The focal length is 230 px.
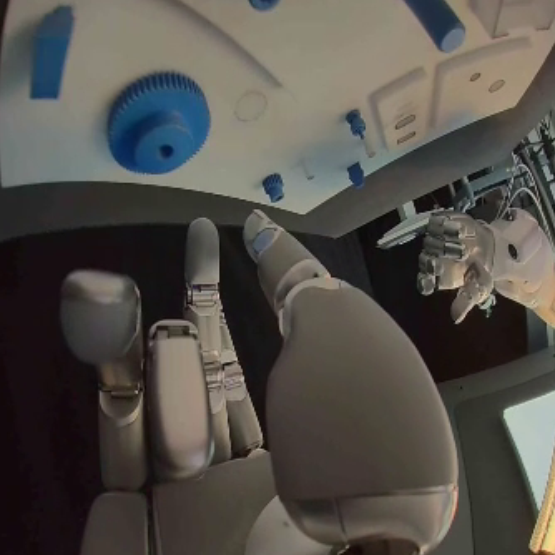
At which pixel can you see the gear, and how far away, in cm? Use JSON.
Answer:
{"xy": [158, 122], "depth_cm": 9.8}

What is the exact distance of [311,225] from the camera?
0.508 meters

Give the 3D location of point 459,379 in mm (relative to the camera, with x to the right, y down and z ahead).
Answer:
(2696, 1066, 2518)

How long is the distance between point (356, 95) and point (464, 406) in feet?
10.305

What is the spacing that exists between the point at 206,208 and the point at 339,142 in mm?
160

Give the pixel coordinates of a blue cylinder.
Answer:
(427, 7)

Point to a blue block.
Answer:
[50, 52]

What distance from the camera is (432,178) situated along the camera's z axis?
450 mm

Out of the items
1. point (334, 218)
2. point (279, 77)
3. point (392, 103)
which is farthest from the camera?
point (334, 218)

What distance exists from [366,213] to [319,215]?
0.685 ft

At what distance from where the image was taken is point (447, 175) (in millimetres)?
454

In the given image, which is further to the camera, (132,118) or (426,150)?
(426,150)

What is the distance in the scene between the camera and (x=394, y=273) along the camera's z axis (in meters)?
2.801

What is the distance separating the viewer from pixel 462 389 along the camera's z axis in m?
2.274

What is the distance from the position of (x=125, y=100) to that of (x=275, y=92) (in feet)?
0.303

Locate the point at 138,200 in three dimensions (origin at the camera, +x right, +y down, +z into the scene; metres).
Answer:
(-0.121, -0.059, 0.174)

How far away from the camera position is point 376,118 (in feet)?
0.644

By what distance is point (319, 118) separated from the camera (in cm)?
17.9

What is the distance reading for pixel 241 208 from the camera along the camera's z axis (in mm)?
296

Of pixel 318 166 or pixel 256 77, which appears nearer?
pixel 256 77
